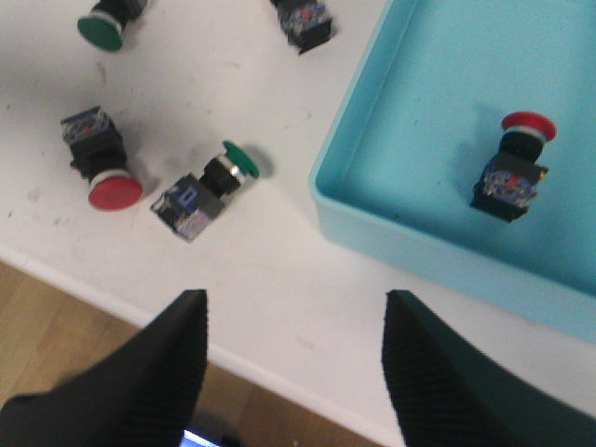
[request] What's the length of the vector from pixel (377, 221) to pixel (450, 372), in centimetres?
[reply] About 17.2 cm apart.
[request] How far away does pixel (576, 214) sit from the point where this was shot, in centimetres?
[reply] Somewhere near 35.3 cm.
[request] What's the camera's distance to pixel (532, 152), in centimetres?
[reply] The depth is 34.0 cm.
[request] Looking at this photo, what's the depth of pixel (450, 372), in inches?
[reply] I'd say 3.1 in.
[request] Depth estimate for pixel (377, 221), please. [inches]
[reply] The camera is 9.7 in from pixel (377, 221).
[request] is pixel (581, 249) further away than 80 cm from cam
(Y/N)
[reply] N.
